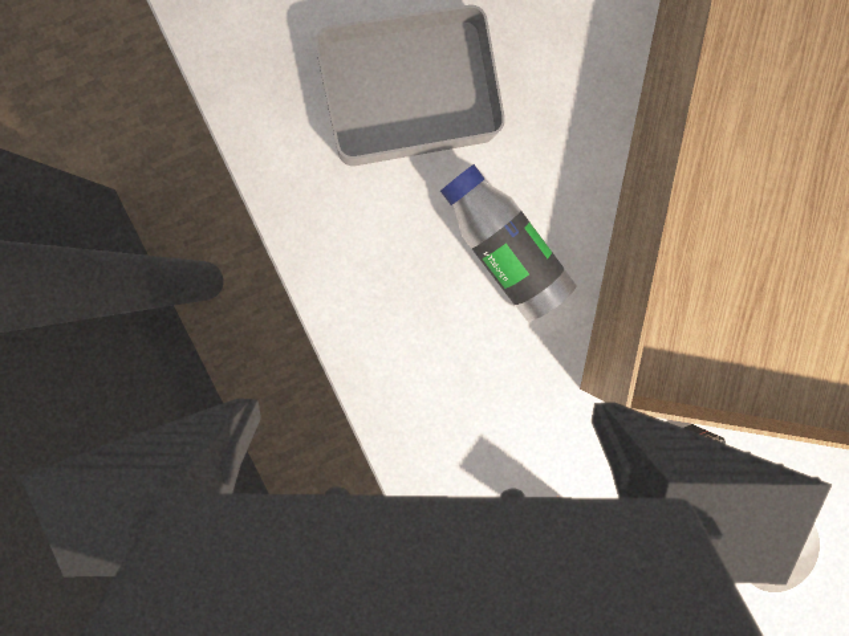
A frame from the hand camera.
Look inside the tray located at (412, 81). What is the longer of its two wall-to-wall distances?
11.5 cm.

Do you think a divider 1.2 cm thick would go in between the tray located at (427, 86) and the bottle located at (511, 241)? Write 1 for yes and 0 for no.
1

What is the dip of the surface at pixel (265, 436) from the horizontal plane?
0°.

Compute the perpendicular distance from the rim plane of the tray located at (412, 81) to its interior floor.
2.2 cm.

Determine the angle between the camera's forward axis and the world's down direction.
8°.

